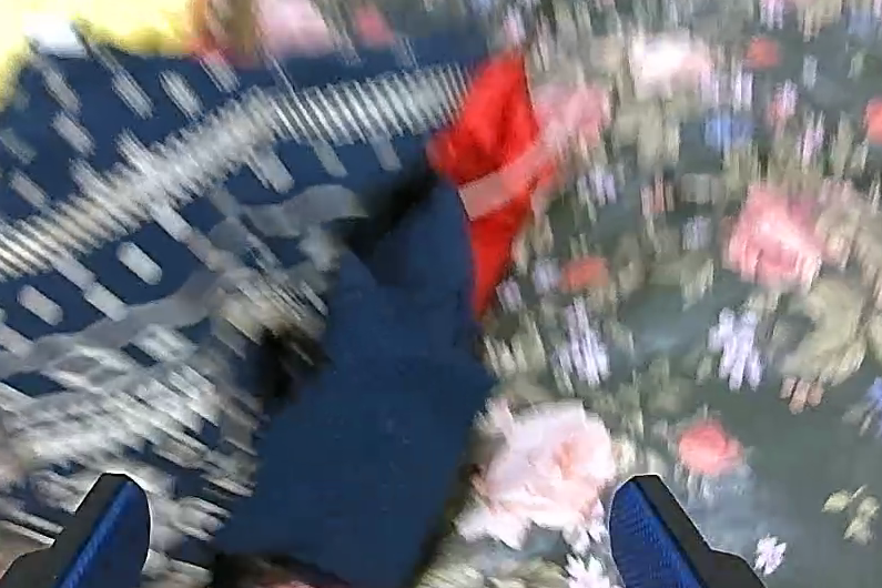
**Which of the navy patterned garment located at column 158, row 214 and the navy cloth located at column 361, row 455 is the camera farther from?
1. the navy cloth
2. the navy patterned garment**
2.

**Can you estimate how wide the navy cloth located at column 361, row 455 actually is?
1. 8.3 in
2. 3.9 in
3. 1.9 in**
3.

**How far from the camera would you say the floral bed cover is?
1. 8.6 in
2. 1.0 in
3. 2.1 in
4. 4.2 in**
1.

